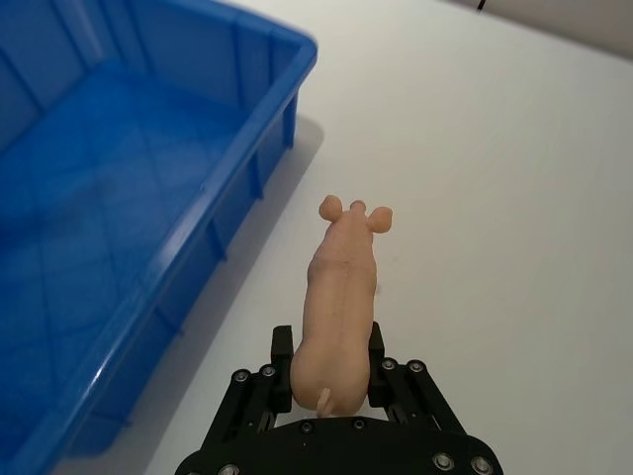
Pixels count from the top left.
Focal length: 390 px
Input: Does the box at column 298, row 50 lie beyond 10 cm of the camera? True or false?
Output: True.
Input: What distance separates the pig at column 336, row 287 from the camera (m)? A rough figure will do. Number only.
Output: 0.15
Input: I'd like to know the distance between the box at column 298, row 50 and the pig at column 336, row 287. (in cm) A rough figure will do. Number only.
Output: 14
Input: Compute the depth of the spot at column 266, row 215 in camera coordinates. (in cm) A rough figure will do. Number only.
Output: 25
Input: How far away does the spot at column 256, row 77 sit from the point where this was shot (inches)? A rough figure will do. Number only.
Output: 10
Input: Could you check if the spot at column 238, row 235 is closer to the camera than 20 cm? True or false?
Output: False.
